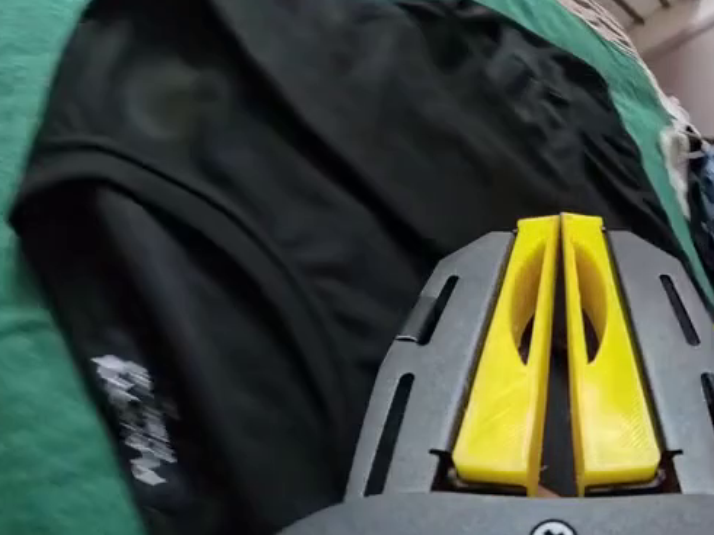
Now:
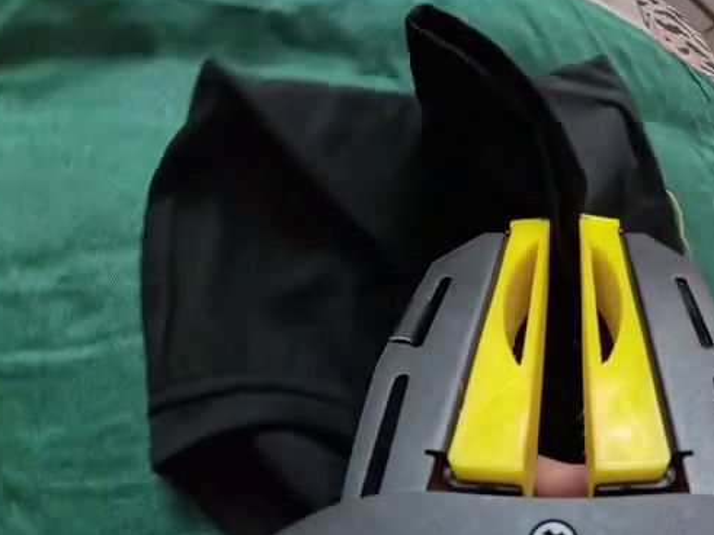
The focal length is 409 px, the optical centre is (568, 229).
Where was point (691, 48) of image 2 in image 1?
[602, 23]
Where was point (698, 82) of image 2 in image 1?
[608, 48]
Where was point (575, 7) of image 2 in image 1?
out of view
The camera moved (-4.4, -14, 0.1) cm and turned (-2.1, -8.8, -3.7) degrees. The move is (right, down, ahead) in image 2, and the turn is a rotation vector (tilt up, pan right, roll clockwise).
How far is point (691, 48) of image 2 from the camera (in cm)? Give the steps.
Same point in image 1: (602, 23)
Lens distortion: too large to triangulate
Depth by eye ≈ 119.7 cm
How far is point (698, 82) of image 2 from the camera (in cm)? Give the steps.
Same point in image 1: (608, 48)
Lens distortion: too large to triangulate
Depth by eye ≈ 101.2 cm
